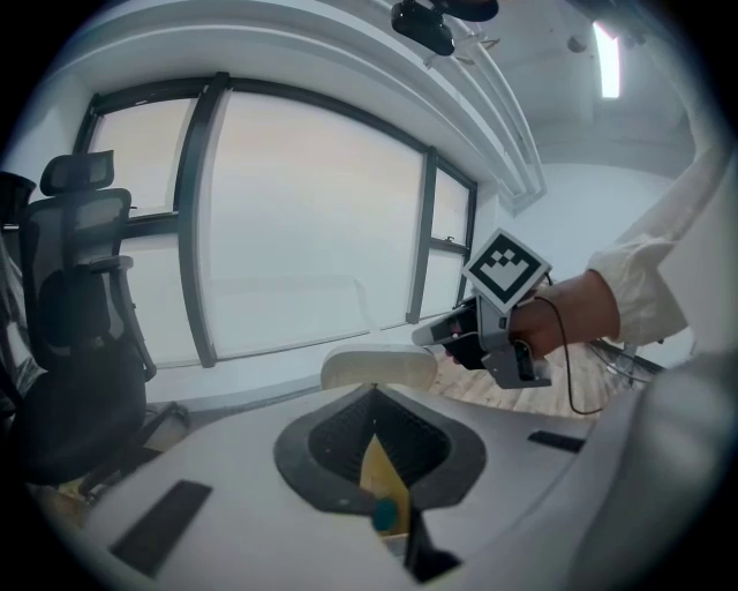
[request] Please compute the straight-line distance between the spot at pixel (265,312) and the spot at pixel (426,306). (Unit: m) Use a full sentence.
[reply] Between the spot at pixel (265,312) and the spot at pixel (426,306), the distance is 1.558 metres.
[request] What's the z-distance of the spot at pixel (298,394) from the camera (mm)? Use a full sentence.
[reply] From the viewpoint of this photo, the spot at pixel (298,394) is 838 millimetres away.
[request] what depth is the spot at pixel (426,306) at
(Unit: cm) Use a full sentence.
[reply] Looking through the camera, the spot at pixel (426,306) is about 188.8 centimetres away.
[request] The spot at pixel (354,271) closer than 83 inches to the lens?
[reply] yes
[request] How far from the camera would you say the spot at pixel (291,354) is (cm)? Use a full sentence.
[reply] Measured from the camera, the spot at pixel (291,354) is 104.9 centimetres away.
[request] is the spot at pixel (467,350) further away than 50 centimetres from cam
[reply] no
